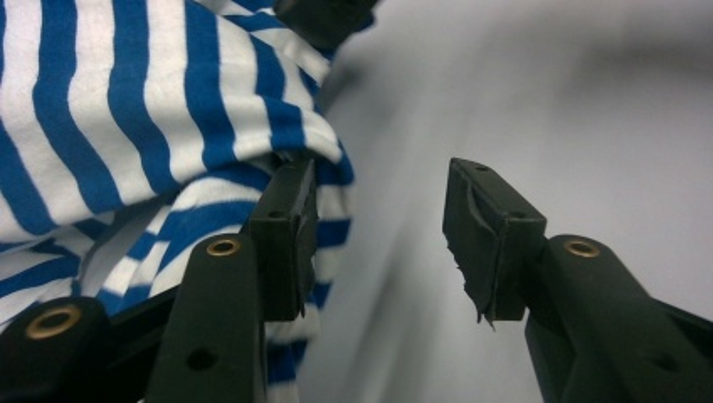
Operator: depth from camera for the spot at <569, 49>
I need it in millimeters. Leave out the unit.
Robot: 180
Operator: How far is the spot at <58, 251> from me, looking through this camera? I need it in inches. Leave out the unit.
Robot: 6
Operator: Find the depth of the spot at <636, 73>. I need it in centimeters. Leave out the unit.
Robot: 17
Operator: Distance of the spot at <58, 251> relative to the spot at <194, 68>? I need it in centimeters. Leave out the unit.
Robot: 10
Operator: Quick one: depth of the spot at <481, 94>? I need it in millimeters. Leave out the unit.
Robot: 169
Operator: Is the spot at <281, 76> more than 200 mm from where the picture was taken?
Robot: No.
